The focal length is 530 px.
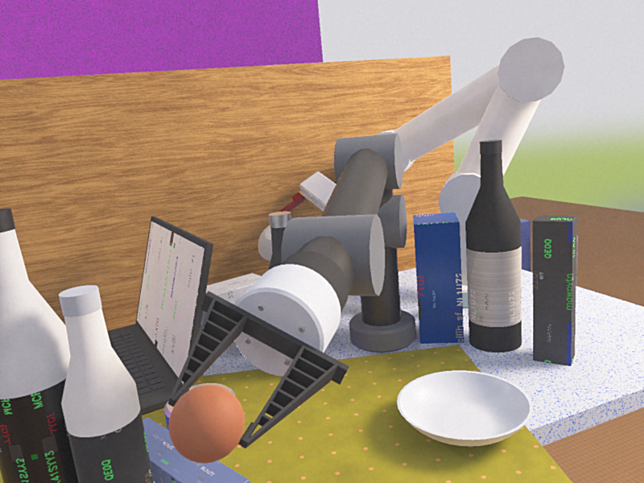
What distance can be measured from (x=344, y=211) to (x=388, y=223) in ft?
0.711

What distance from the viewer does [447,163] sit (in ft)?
4.303

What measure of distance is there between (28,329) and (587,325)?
2.519 ft

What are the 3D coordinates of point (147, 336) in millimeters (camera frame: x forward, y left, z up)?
(907, 298, -163)

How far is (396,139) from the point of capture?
75.1 cm

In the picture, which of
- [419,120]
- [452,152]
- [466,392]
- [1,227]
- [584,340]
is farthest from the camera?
[452,152]

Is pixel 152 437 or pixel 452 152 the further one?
pixel 452 152

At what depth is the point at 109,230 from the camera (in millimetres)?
1046

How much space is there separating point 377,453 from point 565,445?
1486mm

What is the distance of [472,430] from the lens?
582mm

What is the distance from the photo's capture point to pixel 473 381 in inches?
25.58

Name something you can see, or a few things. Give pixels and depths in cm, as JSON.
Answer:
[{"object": "box", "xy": [439, 278], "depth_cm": 79.2}, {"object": "bowl", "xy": [464, 407], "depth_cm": 62.7}, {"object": "bottle", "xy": [493, 260], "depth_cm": 73.8}]

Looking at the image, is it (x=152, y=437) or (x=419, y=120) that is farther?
(x=419, y=120)

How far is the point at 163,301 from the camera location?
84.7 cm

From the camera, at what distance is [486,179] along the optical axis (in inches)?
29.04

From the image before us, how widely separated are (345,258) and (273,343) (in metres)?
0.122

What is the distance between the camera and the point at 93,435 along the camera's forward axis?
43.4 centimetres

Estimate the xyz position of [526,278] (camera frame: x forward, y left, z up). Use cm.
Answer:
(107.6, -41.4, -7.6)
